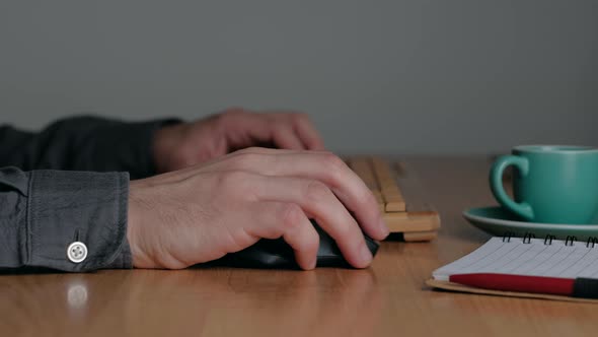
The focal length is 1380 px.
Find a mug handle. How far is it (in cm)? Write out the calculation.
Position in the image: (501, 190)
Edges: (502, 156), (517, 214)
Apparent size = √((517 − 502)² + (214 − 156)²) = 60 px
Actual size ≈ 4.6 cm
Distance = focal length × actual size / apparent size = 1380 × 4.6 / 60 = 105.8 cm
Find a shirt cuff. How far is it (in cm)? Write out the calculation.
Position in the image: (77, 219)
Edges: (26, 214), (126, 225)
Apparent size = √((126 − 26)² + (225 − 214)²) = 101 px
Actual size ≈ 6.7 cm
Distance = focal length × actual size / apparent size = 1380 × 6.7 / 101 = 91.5 cm
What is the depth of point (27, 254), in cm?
91.2
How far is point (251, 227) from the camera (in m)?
0.91
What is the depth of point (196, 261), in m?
0.93
